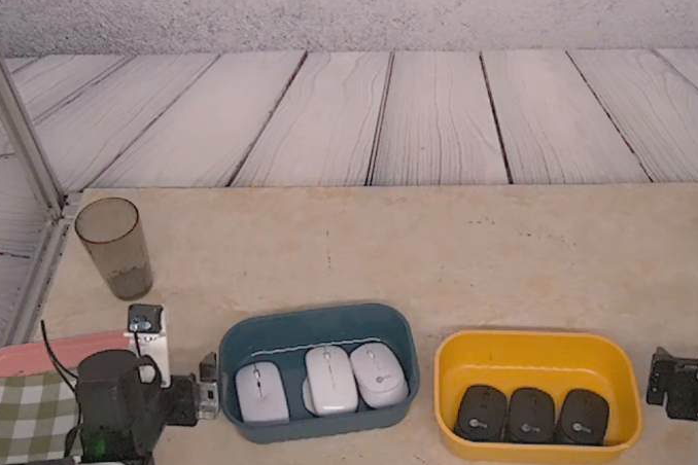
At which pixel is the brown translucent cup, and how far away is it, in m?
(108, 226), 1.013 m
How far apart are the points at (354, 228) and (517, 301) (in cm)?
27.8
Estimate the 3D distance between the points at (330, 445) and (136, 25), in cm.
61.8
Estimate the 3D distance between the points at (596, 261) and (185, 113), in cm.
65.3
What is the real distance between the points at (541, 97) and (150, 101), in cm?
57.6
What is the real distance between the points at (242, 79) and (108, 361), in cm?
50.6
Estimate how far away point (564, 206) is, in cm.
123.8
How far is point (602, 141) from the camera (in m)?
1.206
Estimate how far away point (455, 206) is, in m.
1.241
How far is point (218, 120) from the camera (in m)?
1.175
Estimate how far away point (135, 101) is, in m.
1.151
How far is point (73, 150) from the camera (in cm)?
121.8
